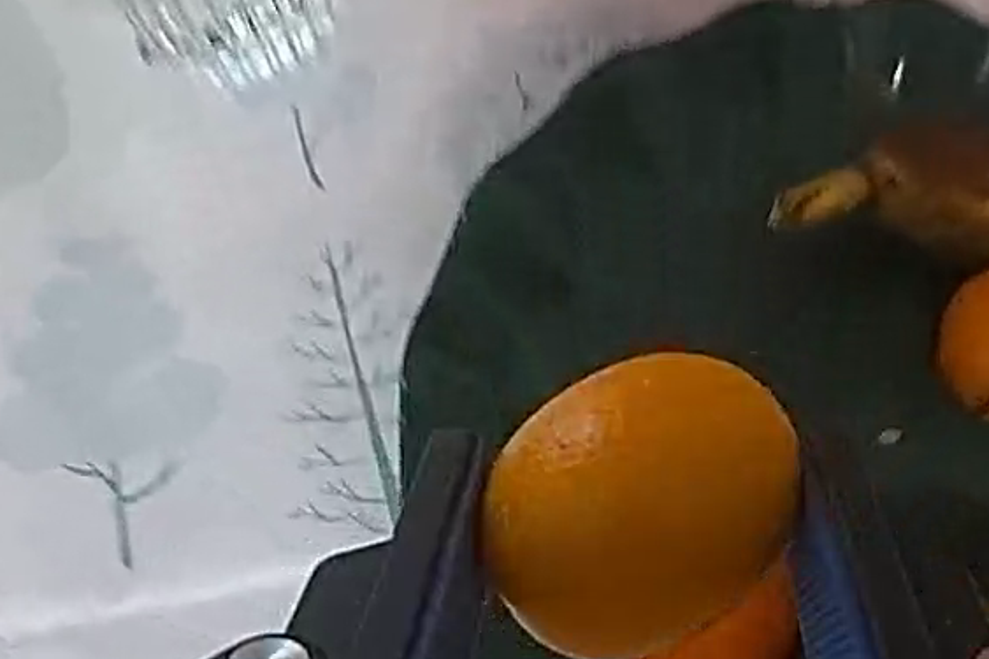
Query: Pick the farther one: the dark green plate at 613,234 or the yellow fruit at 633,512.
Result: dark green plate
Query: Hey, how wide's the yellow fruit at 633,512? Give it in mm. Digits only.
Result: 35
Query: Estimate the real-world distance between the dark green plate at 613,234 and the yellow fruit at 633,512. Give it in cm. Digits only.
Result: 18.4
